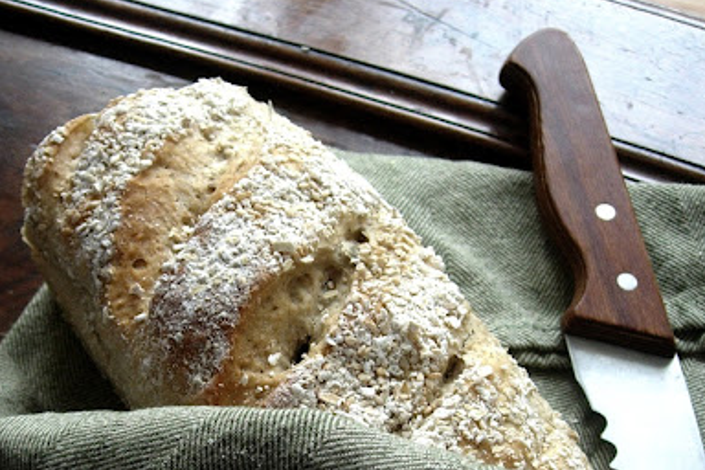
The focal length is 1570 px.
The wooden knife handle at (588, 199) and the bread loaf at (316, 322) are 126 mm apart.
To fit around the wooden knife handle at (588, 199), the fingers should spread 31 mm.
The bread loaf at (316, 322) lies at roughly 473 mm from the camera.
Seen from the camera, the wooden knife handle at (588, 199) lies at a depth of 543 mm.
